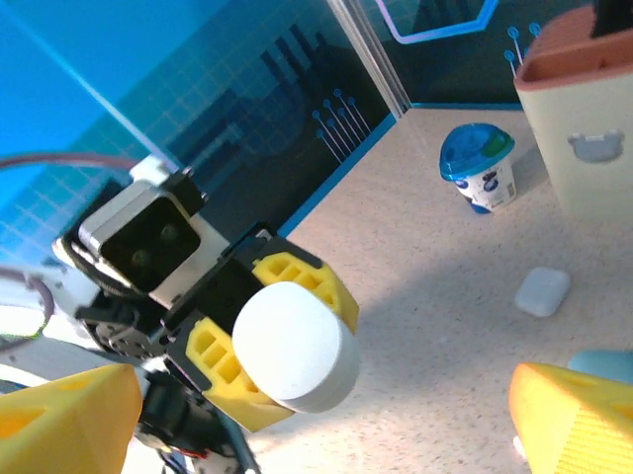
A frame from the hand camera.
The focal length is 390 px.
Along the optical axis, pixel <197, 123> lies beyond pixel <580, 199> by 12 inches.
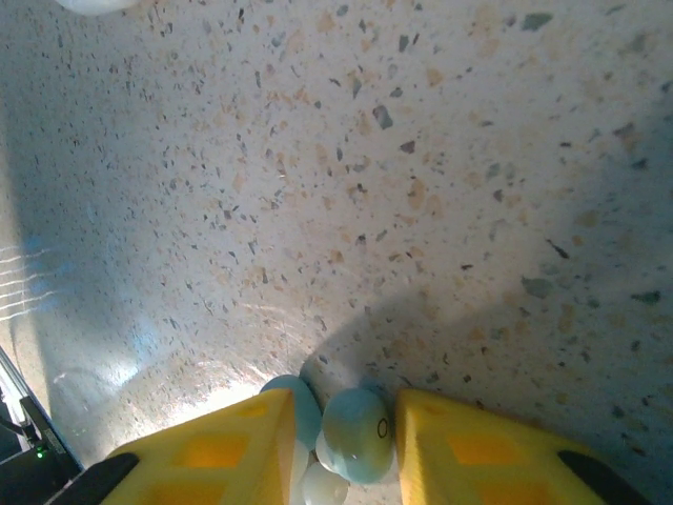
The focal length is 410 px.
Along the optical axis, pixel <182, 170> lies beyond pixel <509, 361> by 2 inches.
